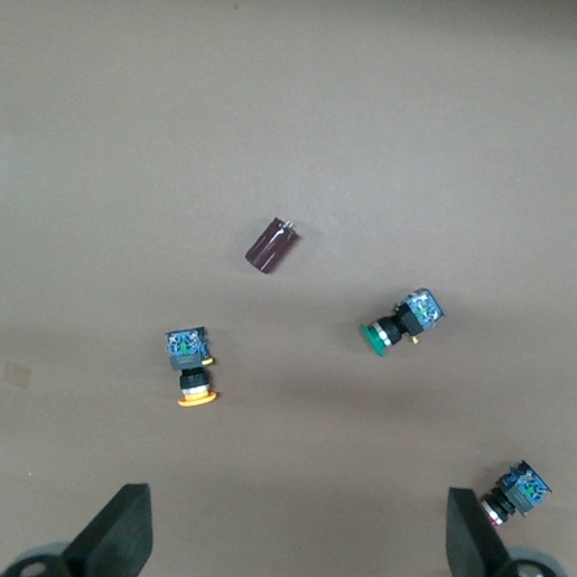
Q: What's the distance between the gripper's fingertips and the button at (190, 371) (m)? Tell me briefly.
A: The straight-line distance between the gripper tips and the button at (190, 371) is 0.383 m.
